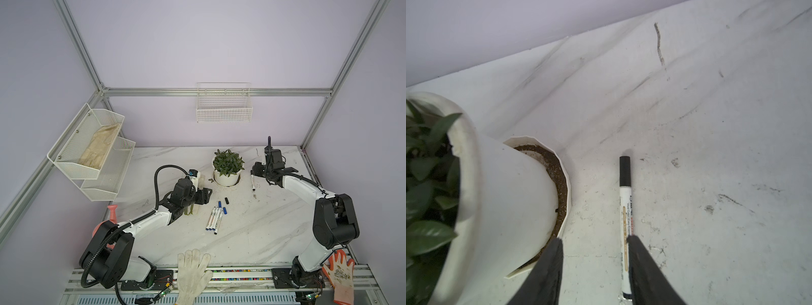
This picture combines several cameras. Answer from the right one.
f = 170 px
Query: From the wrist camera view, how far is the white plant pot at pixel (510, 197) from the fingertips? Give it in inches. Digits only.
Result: 3
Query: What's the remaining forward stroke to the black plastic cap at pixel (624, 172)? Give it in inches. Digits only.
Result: 4
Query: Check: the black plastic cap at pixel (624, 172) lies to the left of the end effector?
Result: no
